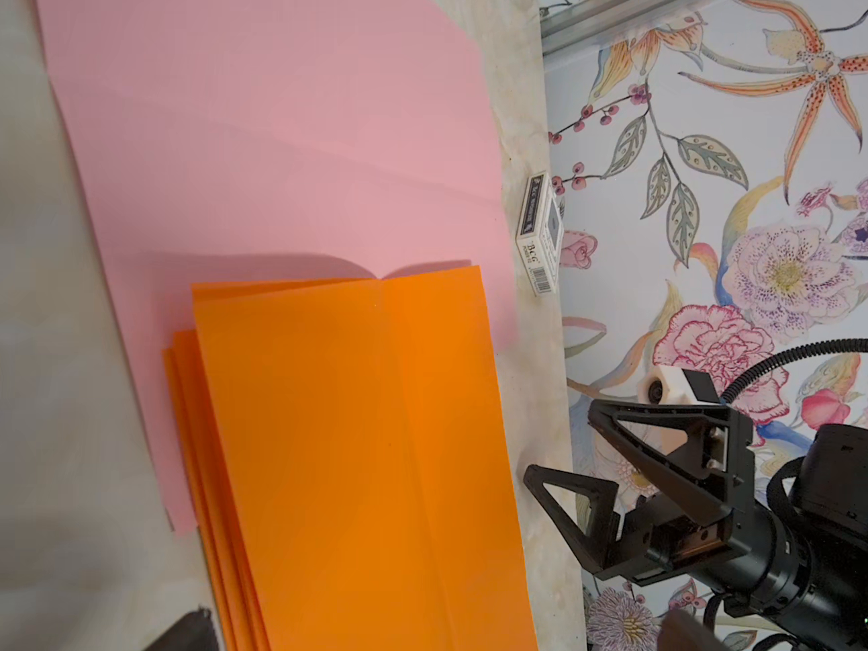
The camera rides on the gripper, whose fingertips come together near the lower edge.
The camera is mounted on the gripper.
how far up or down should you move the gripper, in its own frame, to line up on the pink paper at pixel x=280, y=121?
Go 9.3 centimeters up.
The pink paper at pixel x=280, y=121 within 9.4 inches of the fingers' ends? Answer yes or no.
Yes.
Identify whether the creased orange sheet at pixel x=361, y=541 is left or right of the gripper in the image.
Looks like left.
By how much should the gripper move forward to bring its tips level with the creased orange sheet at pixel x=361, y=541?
About 6.2 centimeters, forward only.
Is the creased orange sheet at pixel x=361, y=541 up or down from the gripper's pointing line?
The gripper should go down.
